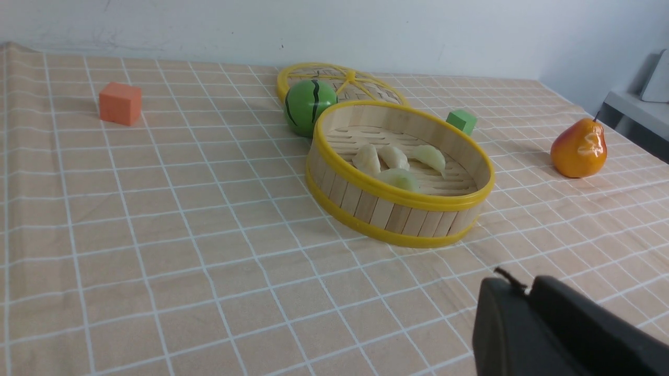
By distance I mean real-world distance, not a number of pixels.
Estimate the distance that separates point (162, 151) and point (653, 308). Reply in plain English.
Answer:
Going straight from point (162, 151) to point (653, 308) covers 60.6 cm.
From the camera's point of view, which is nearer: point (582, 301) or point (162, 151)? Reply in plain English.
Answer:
Measured from the camera, the closer of point (582, 301) and point (162, 151) is point (582, 301).
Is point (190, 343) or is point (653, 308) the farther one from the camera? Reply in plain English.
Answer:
Of point (190, 343) and point (653, 308), the more distant from the viewpoint is point (653, 308).
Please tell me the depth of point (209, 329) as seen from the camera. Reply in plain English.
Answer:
Seen from the camera, point (209, 329) lies at a depth of 37.9 cm.
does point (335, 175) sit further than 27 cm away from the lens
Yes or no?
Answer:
Yes
